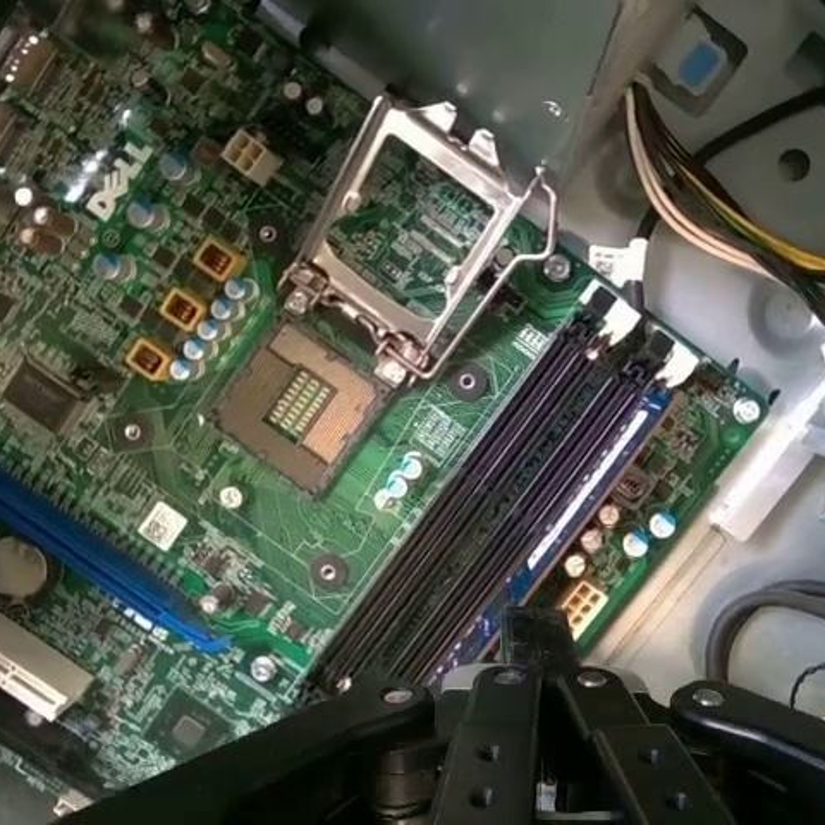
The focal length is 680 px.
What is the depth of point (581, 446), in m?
0.20
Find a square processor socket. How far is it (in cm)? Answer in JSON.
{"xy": [301, 404], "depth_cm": 20.9}
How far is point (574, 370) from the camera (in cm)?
20.1
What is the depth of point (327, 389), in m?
0.21
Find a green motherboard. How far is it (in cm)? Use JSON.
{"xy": [64, 382], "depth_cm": 21.0}
